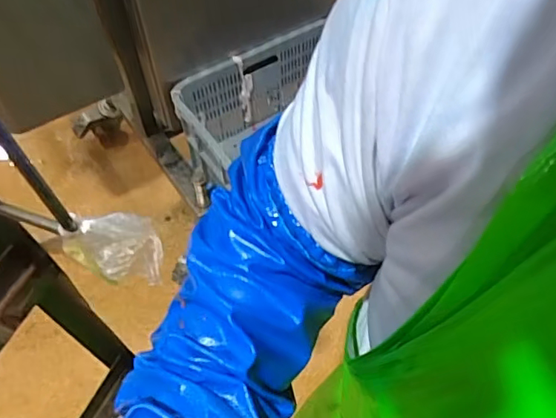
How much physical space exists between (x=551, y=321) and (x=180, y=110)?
46.17 inches

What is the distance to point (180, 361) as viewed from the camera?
1.054ft

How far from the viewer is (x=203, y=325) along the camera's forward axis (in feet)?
1.124

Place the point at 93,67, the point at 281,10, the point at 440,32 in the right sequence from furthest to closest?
1. the point at 281,10
2. the point at 93,67
3. the point at 440,32

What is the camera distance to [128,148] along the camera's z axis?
173.6 centimetres

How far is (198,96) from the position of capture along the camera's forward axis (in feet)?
4.235

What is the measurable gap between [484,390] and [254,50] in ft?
3.935

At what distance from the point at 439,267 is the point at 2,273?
1.506ft

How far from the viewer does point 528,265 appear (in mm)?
172

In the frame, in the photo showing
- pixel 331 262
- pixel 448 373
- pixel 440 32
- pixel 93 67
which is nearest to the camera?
pixel 440 32

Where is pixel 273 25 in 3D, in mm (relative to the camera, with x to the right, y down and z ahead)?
(-8, -497, 1450)

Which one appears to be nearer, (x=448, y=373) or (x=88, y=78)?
(x=448, y=373)

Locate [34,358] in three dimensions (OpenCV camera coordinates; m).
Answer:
(-0.604, 0.378, 1.373)

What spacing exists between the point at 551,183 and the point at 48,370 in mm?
1450

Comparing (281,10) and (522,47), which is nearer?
(522,47)

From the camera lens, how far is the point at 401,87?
8.07 inches

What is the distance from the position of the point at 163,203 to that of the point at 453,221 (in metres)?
1.581

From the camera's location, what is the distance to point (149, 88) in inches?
53.62

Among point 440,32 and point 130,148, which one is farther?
point 130,148

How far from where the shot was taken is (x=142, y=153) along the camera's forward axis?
1.743 meters

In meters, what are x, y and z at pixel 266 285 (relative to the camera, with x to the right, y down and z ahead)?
(-0.007, 0.051, 0.348)

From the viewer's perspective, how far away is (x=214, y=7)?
1.280 meters

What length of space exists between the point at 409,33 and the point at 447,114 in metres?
0.035
